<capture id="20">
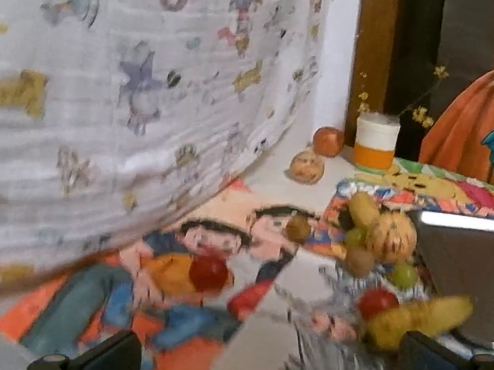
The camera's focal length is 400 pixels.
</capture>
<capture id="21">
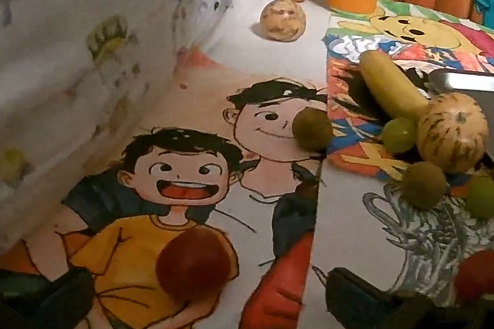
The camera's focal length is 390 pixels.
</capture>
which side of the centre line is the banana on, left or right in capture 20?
Right
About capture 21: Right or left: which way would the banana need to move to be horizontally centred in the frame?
Left
